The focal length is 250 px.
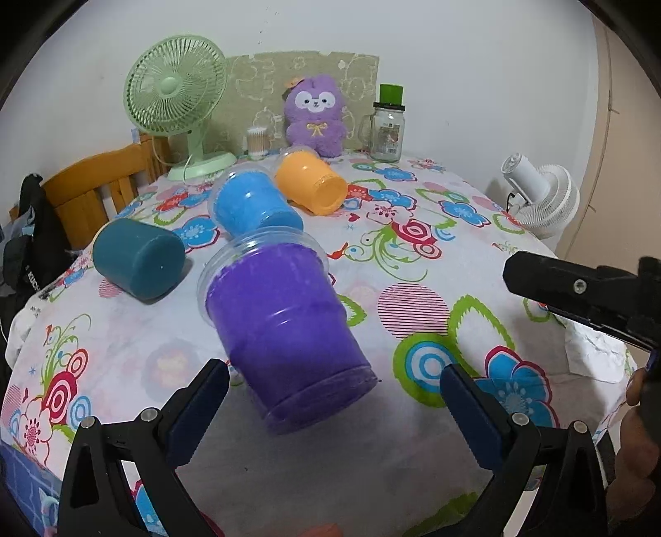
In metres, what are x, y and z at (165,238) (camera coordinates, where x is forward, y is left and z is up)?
(0.170, 0.135, 0.040)

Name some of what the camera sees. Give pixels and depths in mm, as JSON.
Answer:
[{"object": "blue cup", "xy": [252, 204], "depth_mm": 194}, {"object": "orange cup", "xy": [312, 181], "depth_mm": 261}, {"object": "teal cup", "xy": [138, 257], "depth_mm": 150}, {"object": "purple cup", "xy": [285, 330], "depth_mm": 97}, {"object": "table", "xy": [434, 269], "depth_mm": 222}]

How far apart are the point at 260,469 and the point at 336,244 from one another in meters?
0.20

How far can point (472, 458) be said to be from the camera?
3.92 inches

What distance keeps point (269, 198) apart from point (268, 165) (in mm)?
338

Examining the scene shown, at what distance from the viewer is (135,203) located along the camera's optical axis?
36.0cm

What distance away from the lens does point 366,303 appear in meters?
0.19

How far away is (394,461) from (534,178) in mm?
813

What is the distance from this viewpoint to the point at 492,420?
0.06 meters

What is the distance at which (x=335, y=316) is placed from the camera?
0.11m

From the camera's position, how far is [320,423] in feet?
0.39

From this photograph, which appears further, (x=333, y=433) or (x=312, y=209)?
(x=312, y=209)

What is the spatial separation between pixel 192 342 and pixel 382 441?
136 mm

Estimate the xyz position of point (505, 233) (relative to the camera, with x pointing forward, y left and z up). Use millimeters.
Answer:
(296, -246, 79)

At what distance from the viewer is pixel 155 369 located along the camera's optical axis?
0.440 ft

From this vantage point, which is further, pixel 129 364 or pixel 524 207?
pixel 524 207

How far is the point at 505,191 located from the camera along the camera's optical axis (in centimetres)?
74.5

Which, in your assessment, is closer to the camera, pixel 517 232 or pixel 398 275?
pixel 398 275
